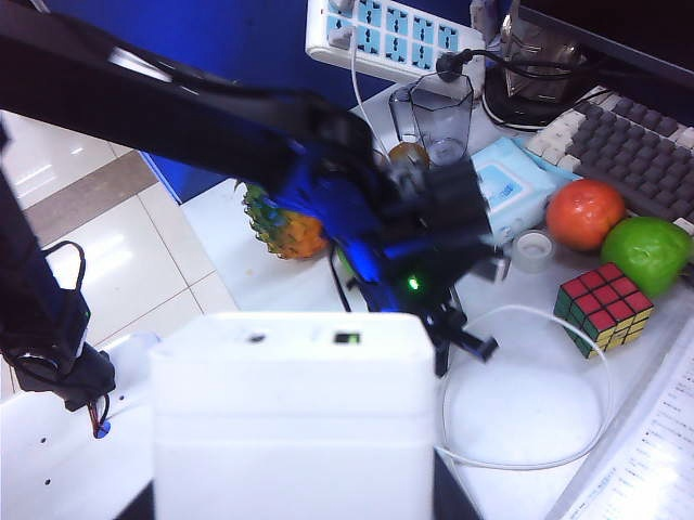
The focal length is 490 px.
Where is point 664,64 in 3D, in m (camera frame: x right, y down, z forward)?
(0.279, -0.175, 0.443)

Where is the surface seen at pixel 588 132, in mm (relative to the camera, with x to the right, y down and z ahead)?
(281, -151, 593)

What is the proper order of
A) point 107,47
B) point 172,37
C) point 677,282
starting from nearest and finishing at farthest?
point 107,47 < point 677,282 < point 172,37

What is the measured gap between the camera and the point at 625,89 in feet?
2.03

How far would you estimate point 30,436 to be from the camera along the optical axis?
54.8 centimetres

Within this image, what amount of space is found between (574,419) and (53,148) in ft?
8.20

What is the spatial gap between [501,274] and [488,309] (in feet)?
0.35

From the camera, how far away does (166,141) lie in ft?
0.91

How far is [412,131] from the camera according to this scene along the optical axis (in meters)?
0.67

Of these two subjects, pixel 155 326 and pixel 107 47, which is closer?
pixel 107 47

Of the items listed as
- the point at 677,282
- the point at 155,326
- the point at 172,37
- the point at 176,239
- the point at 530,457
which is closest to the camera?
the point at 530,457

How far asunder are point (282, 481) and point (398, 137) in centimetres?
65.6

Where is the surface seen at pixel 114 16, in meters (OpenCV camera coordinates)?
(-0.262, -0.266, 0.543)

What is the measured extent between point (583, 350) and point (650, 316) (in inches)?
3.16

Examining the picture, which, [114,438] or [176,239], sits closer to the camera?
[114,438]

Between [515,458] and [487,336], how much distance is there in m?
0.12

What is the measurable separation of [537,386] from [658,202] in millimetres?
235

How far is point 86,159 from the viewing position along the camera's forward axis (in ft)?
7.11

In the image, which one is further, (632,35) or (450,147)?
(450,147)

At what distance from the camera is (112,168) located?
82.37 inches

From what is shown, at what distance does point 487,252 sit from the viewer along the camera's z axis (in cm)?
42.6

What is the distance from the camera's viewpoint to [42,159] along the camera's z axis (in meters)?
2.24

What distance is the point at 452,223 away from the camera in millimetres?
333
